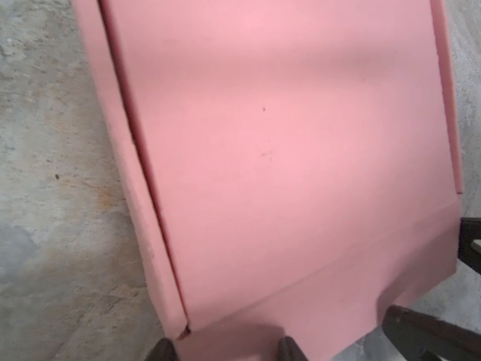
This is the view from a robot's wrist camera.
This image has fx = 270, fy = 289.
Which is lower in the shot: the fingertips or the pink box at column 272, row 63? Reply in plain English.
The fingertips are lower in the shot.
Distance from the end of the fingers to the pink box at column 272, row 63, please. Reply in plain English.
Distance from the claw tips to the pink box at column 272, row 63 is estimated at 0.09 metres.
